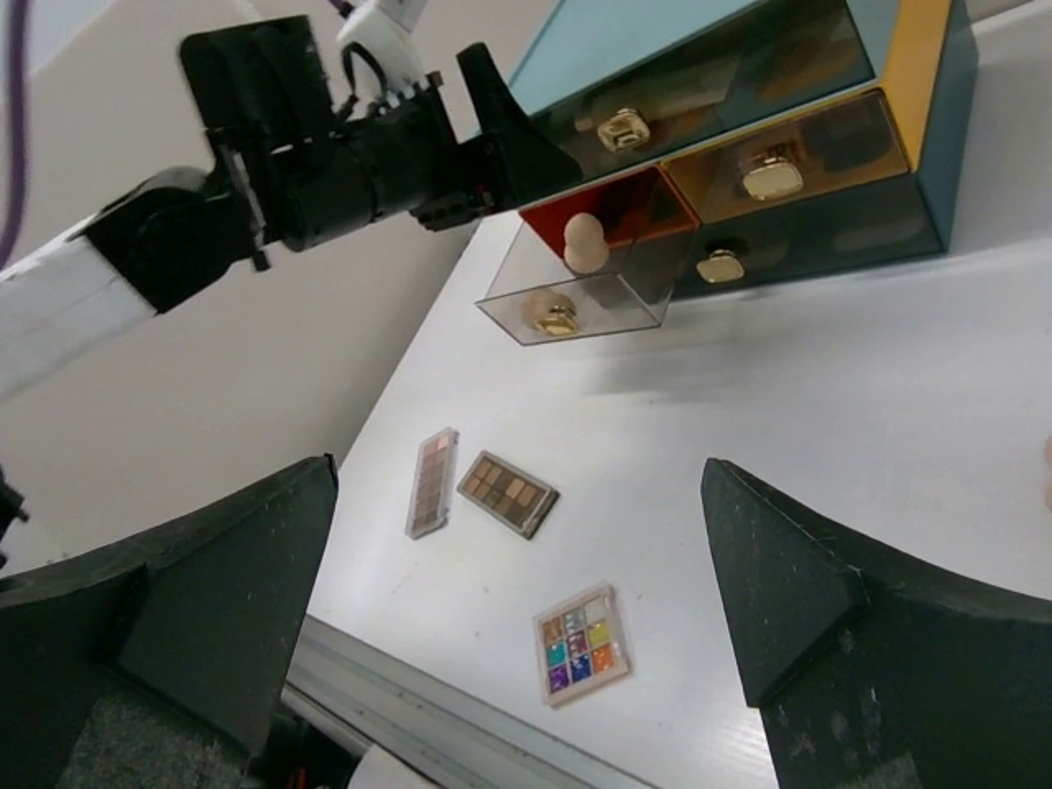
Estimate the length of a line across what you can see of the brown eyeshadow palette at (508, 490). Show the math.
Physical span ≈ 4.8 cm
Edge pixels: (492, 515), (521, 472)
Apparent span = √((521 - 492)² + (515 - 472)²) = 52 px
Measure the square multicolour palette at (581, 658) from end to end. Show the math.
Physical span ≈ 6.9 cm
Edge pixels: (569, 601), (588, 691)
Apparent span = √((588 - 569)² + (691 - 601)²) = 92 px
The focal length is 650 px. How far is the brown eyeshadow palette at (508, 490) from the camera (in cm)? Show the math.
Depth = focal length · physical span / apparent span = 650 · 4.8 / 52 = 60.0 cm
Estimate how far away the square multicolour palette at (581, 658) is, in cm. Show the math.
Depth = focal length · physical span / apparent span = 650 · 6.9 / 92 = 48.8 cm
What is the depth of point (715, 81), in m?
0.42
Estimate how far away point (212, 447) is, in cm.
84.0
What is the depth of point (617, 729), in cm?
42.2
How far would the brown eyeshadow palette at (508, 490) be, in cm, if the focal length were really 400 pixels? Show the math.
Depth = focal length · physical span / apparent span = 400 · 4.8 / 52 = 36.9 cm
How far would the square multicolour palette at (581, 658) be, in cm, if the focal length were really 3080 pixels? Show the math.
Depth = focal length · physical span / apparent span = 3080 · 6.9 / 92 = 231.0 cm
